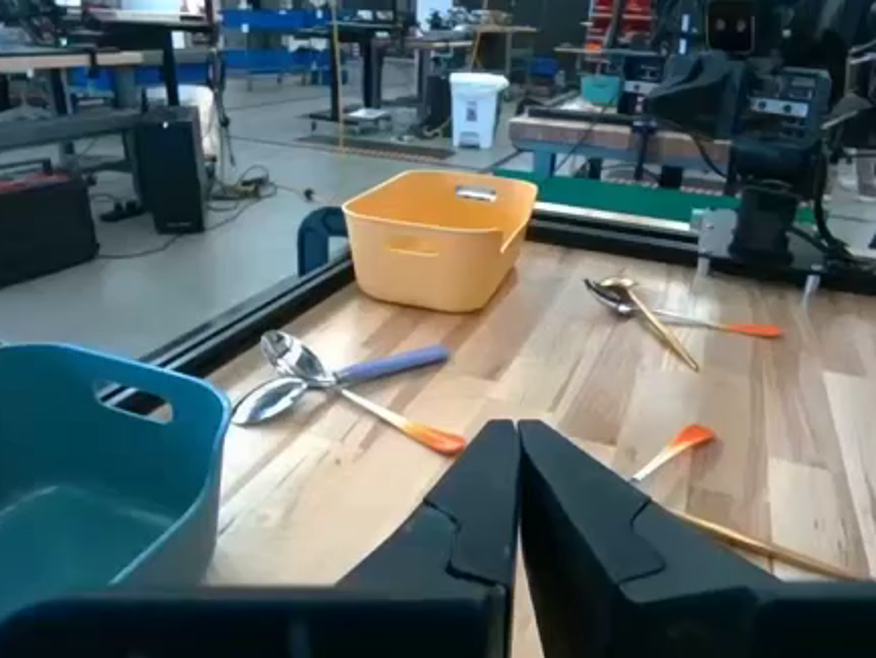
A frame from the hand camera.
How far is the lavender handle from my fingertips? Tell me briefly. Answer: Around 14.1 in to the lavender handle.
